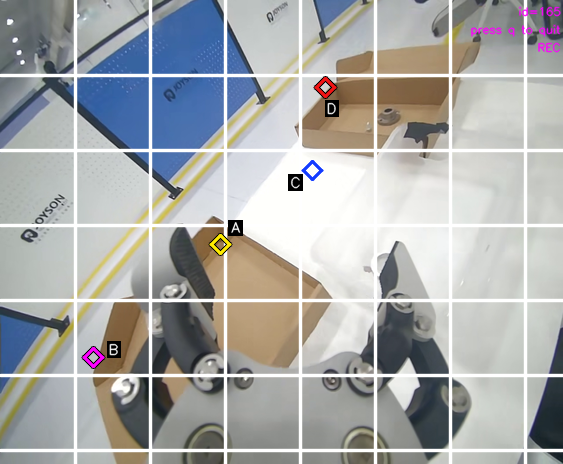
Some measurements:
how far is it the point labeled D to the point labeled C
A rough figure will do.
187 centimetres

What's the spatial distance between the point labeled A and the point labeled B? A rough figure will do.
152 centimetres

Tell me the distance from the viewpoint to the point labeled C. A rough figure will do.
53 centimetres

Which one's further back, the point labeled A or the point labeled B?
The point labeled B

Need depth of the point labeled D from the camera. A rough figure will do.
193 centimetres

